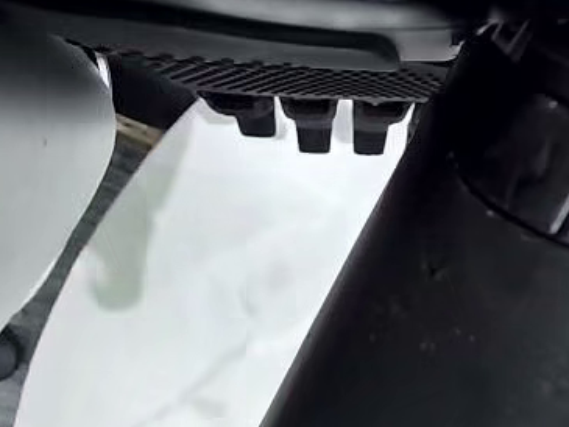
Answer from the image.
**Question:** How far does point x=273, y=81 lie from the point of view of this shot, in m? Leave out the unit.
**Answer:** 0.076

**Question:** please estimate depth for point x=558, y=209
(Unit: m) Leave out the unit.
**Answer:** 0.056

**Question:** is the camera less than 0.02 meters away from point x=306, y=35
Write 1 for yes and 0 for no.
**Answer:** 0

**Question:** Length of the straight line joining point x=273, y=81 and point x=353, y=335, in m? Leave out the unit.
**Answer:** 0.042

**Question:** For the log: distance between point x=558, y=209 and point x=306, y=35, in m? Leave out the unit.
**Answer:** 0.039

